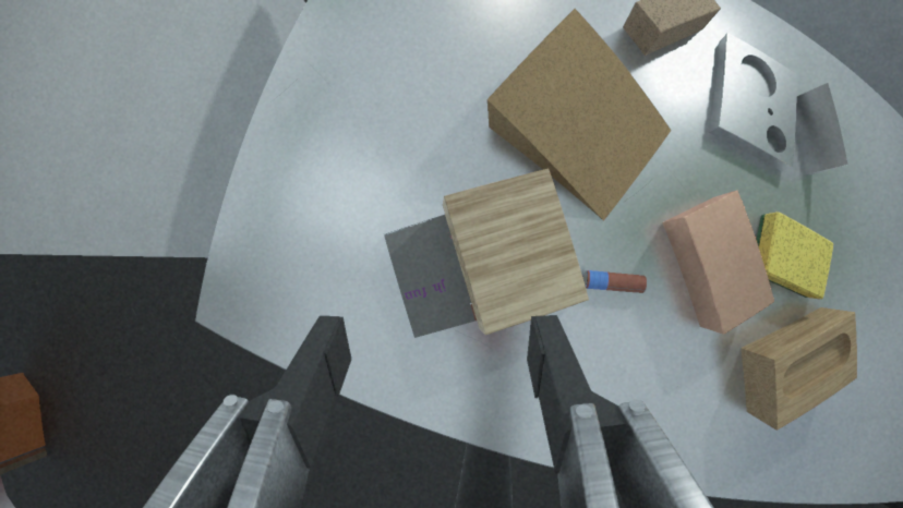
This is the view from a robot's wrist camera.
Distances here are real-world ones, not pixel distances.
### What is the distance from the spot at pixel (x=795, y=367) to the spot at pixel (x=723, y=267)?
5.0 inches

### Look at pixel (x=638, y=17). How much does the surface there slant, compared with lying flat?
90°

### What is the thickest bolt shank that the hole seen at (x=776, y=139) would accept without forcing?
1.0 inches

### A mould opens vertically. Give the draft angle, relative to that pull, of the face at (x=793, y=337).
0°

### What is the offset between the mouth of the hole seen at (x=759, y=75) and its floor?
0.4 inches

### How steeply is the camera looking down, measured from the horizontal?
83°

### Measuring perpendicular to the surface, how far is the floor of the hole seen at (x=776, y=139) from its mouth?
0.5 inches

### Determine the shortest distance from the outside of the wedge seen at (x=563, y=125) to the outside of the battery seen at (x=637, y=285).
1.6 inches

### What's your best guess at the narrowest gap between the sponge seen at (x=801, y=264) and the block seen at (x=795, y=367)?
0.7 inches

